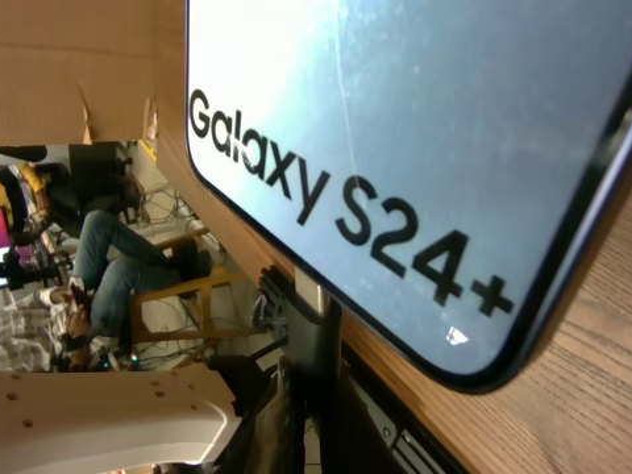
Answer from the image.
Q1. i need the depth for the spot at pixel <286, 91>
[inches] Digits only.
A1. 2.3

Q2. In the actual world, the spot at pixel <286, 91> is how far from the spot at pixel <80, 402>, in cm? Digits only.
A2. 26.9

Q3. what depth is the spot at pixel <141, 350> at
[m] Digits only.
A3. 2.042

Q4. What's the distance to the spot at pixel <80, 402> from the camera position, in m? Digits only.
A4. 0.258

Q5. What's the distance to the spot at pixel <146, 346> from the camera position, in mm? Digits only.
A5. 2059

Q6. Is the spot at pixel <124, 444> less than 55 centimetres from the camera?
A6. Yes.

